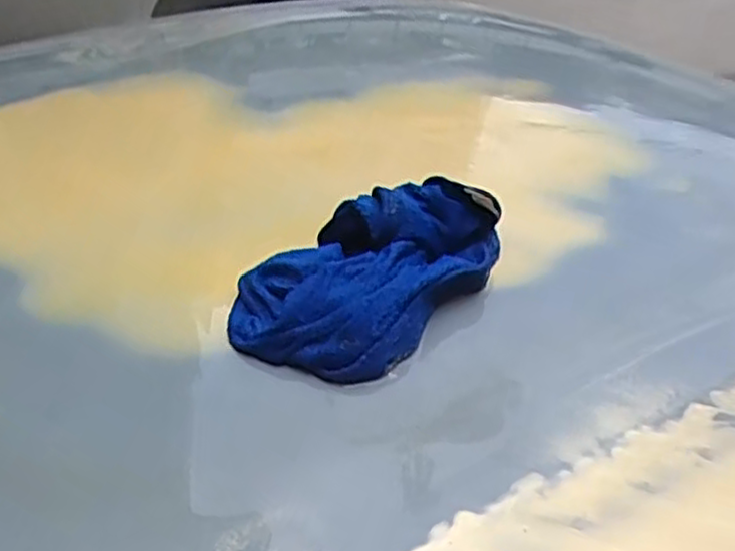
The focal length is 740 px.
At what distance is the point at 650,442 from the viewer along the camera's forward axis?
0.405m

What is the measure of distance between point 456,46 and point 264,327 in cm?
115.9

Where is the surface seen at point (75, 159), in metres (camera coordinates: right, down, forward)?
(-0.277, -0.110, 0.704)

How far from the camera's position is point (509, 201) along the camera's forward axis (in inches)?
23.47

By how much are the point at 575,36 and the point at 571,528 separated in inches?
40.10

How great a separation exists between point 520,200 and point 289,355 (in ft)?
0.793

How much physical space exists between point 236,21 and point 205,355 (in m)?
1.269

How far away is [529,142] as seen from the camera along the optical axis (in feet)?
2.224

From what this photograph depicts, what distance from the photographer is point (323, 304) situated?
1.541ft

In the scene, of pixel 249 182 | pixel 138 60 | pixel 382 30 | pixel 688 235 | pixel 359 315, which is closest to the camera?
pixel 359 315

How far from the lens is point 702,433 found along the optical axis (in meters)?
0.411

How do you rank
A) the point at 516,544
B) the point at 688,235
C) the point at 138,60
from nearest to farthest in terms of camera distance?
the point at 516,544
the point at 688,235
the point at 138,60

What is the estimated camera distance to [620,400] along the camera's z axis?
428 mm

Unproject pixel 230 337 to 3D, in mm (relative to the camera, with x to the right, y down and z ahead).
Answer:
(-90, 40, 487)

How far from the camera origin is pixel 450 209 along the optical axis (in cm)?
53.0

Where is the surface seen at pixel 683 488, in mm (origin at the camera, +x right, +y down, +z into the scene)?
(163, 110, 384)

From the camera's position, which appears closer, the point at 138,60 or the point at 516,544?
the point at 516,544

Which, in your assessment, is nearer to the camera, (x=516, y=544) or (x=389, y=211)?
(x=516, y=544)

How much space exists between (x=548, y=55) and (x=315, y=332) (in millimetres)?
982

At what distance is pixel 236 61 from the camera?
1682 millimetres

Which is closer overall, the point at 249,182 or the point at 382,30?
the point at 249,182

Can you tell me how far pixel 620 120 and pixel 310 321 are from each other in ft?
2.594

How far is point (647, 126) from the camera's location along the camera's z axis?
41.94 inches
